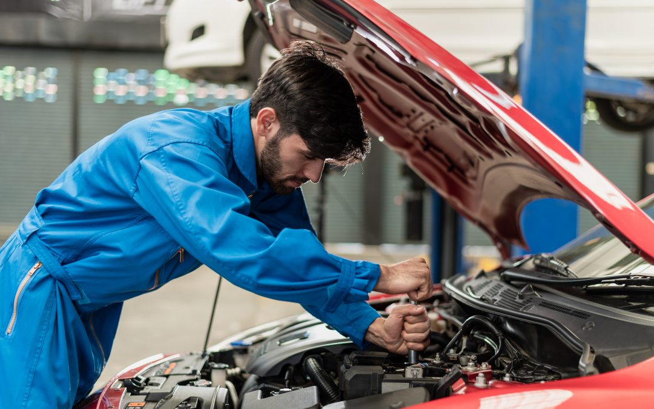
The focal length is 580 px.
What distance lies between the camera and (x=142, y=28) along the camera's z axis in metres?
7.69

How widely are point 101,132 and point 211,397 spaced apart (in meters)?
7.49

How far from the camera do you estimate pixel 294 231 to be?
1.14m

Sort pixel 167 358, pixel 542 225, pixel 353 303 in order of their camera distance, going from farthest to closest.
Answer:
pixel 542 225 > pixel 167 358 > pixel 353 303

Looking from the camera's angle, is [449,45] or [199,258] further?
[449,45]

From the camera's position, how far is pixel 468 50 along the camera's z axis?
11.5 ft

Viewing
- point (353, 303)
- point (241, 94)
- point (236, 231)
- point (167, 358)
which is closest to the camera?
point (236, 231)

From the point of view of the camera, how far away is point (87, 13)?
7645 mm

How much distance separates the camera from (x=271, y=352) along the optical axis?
159 centimetres

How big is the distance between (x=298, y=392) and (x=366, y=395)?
0.49 feet

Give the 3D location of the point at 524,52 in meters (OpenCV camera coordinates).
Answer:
(0.98, -0.75, 2.88)

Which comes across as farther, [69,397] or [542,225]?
[542,225]

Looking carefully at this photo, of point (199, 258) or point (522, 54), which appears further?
point (522, 54)

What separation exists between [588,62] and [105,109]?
6.52m

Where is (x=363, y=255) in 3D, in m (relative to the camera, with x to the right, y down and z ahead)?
(0.49, 0.68, 7.71)

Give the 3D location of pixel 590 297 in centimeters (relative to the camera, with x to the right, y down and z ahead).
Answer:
(64, 22, 140)

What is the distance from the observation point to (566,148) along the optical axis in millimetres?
1149

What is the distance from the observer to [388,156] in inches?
317

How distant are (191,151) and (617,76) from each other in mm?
3327

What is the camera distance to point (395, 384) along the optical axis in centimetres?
122

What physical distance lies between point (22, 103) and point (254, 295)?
189 inches

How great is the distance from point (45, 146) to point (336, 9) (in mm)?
7919

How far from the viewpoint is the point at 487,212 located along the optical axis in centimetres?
221
